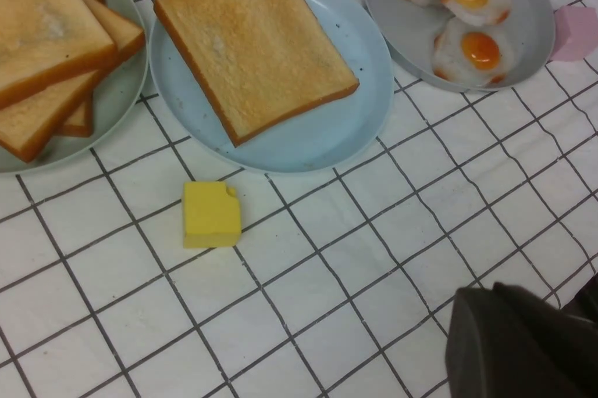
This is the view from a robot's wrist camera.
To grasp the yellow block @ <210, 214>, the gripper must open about 3.6 centimeters.
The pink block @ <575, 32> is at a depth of 46.3 centimeters.
